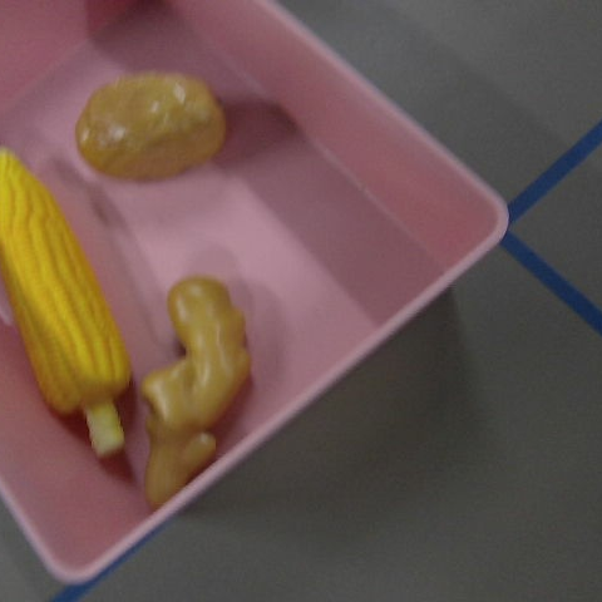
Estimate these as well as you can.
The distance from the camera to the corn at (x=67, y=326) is 0.314 meters.
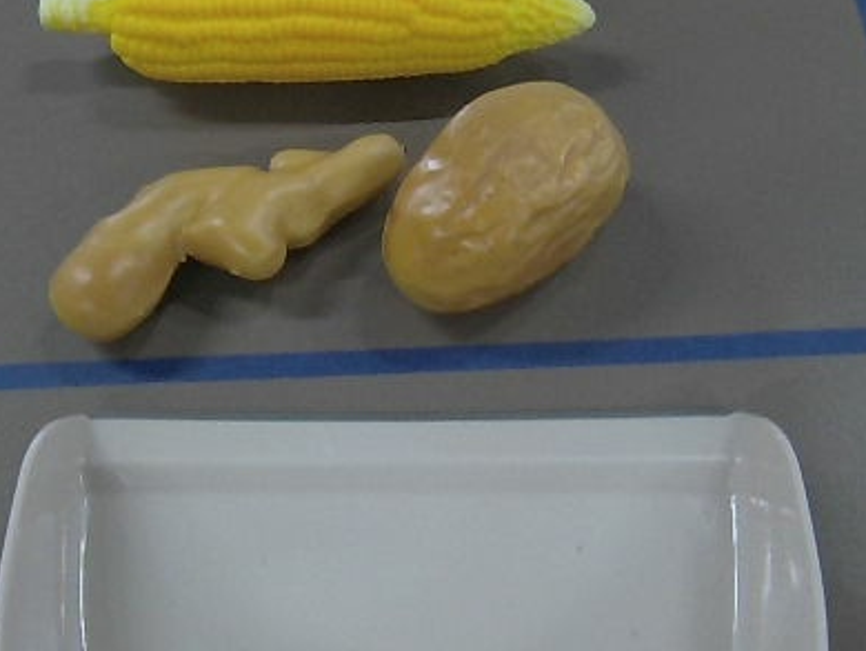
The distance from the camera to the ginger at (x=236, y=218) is 0.354 meters.
